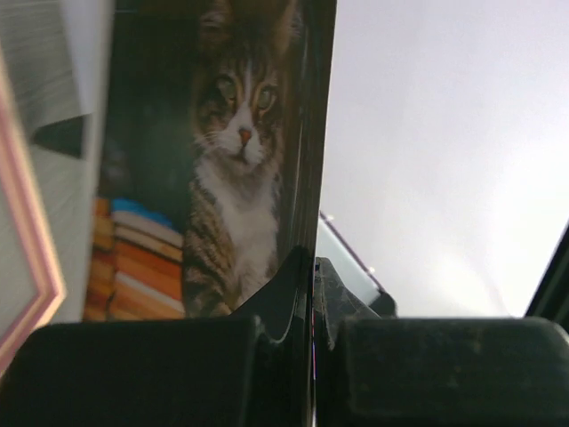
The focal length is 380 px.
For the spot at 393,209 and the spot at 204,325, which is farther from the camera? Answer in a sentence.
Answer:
It's the spot at 393,209.
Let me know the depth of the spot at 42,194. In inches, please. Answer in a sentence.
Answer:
The depth is 18.4 inches.
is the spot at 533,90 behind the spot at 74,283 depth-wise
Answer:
Yes
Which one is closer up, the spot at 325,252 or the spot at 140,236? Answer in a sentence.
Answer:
That's the spot at 140,236.
